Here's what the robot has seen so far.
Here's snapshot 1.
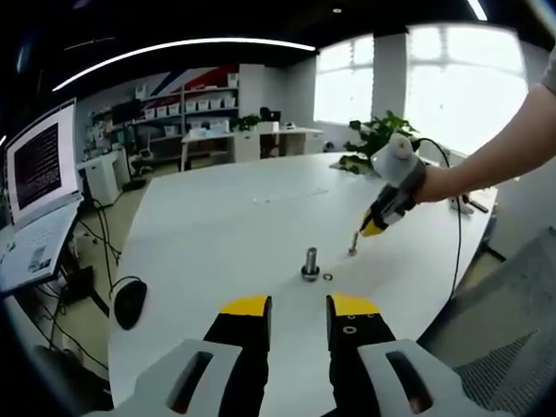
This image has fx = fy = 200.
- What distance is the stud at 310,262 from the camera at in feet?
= 1.1
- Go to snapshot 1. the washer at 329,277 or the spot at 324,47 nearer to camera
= washer at 329,277
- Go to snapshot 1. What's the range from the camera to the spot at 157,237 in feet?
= 1.6
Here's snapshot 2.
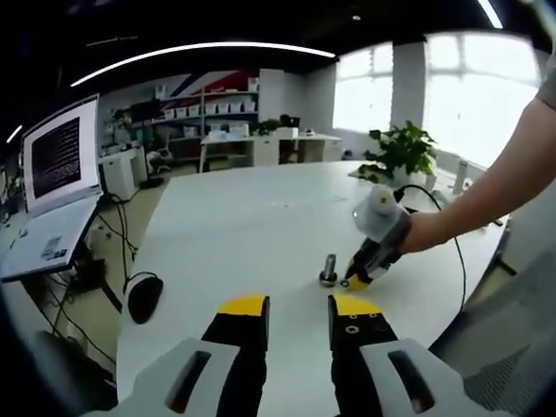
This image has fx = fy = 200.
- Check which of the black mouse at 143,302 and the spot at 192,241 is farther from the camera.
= spot at 192,241
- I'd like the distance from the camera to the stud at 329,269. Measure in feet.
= 1.1
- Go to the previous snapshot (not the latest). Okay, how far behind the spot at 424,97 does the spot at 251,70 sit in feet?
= 9.1
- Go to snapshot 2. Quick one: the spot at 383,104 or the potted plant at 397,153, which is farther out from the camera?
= spot at 383,104
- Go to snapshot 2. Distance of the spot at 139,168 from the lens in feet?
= 10.0
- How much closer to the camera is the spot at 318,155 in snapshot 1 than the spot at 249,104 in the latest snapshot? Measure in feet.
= 11.4
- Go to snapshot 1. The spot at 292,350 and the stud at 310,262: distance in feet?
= 0.5
